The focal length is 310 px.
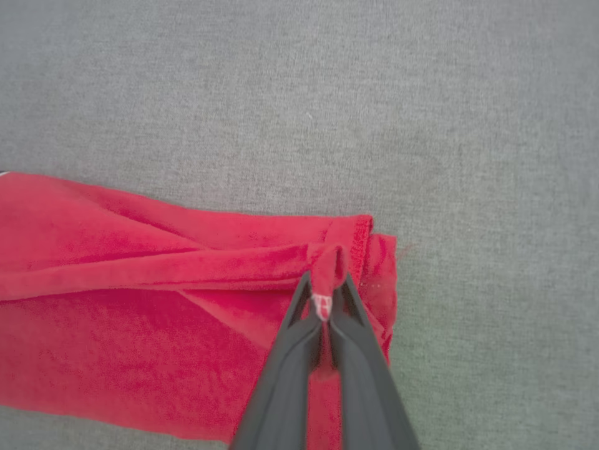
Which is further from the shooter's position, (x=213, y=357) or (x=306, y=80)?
(x=306, y=80)

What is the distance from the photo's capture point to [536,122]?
173 millimetres

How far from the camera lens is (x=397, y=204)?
0.557 feet

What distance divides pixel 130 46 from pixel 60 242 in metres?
0.15

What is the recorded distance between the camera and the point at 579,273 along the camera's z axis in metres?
0.15

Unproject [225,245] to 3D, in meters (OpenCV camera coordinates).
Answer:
(-0.037, 0.010, 0.159)

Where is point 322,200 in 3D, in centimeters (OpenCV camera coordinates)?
(1.3, -1.4, 17.5)

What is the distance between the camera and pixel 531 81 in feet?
0.59

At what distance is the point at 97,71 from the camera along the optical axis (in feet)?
0.72

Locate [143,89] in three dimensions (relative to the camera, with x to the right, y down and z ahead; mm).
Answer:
(-104, -90, 208)

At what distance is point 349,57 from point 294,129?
63mm

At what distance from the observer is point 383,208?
17.0 cm

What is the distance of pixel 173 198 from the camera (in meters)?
0.19

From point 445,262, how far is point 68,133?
0.25 meters

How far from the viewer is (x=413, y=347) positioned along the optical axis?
0.15 metres

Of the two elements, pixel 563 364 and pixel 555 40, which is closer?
pixel 563 364

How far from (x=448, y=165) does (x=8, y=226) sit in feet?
0.82

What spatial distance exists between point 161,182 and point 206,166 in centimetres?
2.9

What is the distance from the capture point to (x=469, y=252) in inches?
6.27

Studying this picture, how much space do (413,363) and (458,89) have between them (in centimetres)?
16.2
